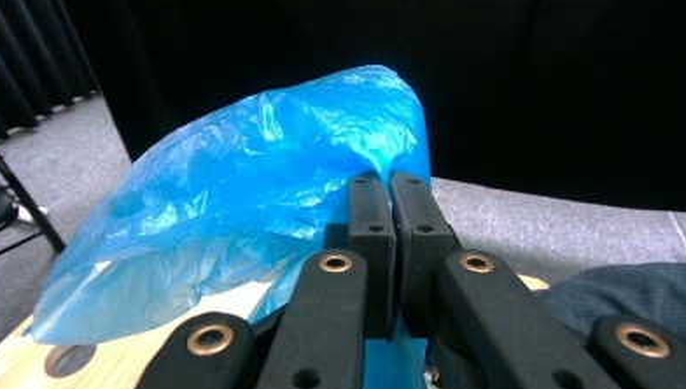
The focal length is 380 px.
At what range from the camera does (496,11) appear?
3.188ft

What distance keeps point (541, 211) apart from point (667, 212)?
19.32 inches

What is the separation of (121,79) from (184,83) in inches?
7.62

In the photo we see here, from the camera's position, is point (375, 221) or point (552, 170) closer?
point (375, 221)

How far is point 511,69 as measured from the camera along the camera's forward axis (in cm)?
104.8

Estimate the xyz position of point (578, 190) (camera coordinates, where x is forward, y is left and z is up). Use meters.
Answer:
(1.235, -0.776, 0.015)

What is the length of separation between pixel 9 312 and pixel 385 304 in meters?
1.50

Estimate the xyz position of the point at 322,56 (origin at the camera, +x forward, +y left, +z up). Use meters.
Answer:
(1.190, 0.063, 0.432)

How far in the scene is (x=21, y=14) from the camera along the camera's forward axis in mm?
1813

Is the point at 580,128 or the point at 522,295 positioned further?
the point at 580,128

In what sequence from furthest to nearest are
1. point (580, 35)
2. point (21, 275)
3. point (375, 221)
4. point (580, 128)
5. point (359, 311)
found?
1. point (21, 275)
2. point (580, 128)
3. point (580, 35)
4. point (375, 221)
5. point (359, 311)

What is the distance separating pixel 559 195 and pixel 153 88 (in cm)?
142.6

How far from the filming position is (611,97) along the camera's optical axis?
1019mm

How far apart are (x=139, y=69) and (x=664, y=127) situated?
1590mm

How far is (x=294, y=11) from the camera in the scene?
1.12 metres

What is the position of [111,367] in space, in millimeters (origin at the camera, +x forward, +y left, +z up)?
(404, 245, -182)

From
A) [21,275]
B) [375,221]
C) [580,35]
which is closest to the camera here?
[375,221]

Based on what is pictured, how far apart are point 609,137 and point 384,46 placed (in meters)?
0.71

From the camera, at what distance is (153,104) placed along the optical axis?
1.33 metres

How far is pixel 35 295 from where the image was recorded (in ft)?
3.90

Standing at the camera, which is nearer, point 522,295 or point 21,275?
point 522,295

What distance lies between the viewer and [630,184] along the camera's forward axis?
3.846 feet

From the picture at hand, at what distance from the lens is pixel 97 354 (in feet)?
1.36
